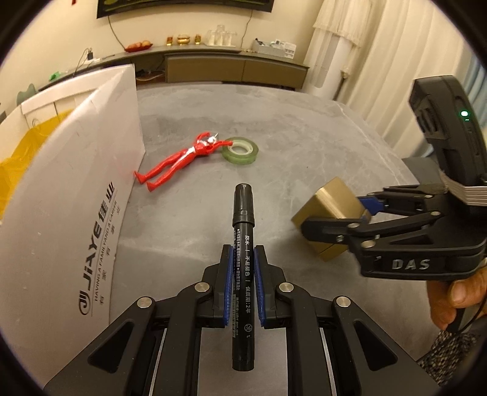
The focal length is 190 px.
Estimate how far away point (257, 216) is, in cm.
18.9
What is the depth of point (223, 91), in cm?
37.9
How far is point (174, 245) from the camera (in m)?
0.155
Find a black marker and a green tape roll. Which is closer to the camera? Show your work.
Black marker: pixel (242, 320), depth ≈ 9.0 cm
Green tape roll: pixel (234, 156), depth ≈ 22.4 cm
Depths: 9.0 < 22.4
Closer to the camera: black marker
